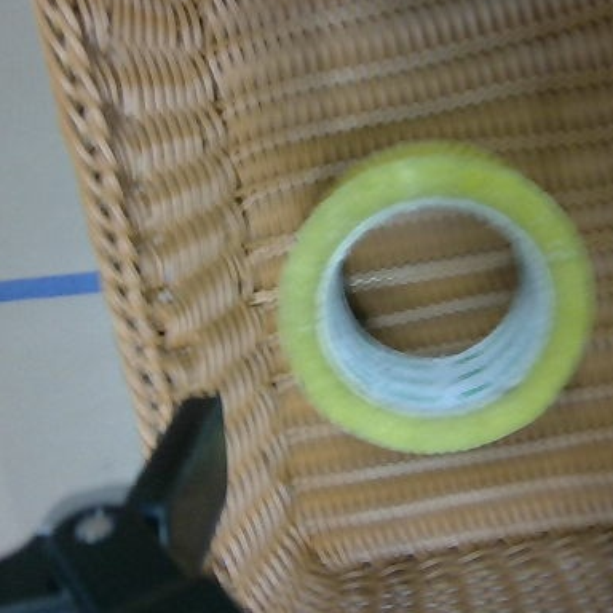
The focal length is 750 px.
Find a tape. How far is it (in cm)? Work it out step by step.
Pixel: (411, 404)
Endpoints: (349, 431), (520, 174)
Apparent span = sqrt((520 - 349)**2 + (431 - 174)**2) = 309 px
True span ~ 11.1 cm
Depth = focal length * true span / apparent span = 750 * 11.1 / 309 = 26.9 cm
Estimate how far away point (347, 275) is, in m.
0.30
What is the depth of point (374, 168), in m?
0.25
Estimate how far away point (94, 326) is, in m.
0.32
